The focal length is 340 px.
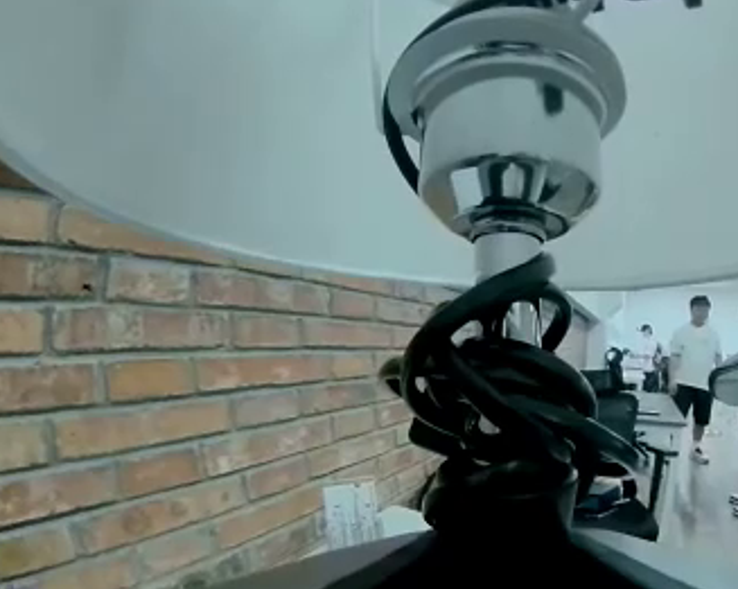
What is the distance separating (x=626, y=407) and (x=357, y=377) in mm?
1416

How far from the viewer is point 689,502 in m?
1.320

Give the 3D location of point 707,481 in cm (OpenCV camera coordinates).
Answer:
(256.2, 141.4, 149.5)

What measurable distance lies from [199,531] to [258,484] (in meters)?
0.113

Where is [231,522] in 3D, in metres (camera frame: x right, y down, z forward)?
(-0.229, 0.321, 0.457)

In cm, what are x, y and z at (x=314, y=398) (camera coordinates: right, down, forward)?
(-10.1, 17.8, 60.3)

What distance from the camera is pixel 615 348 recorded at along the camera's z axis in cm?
268.1

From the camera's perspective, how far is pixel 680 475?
1723mm

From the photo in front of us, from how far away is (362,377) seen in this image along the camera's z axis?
68.9 cm

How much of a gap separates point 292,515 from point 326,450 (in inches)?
5.12

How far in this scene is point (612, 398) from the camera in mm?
1330

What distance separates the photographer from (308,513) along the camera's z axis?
1.809 ft

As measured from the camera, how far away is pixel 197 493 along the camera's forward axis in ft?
1.426

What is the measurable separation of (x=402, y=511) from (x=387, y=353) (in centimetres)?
35.6

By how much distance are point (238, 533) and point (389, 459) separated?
0.362 meters

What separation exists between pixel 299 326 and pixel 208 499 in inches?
11.78

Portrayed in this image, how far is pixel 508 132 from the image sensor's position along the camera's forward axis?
0.263ft

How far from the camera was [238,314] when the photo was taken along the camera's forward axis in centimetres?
52.3
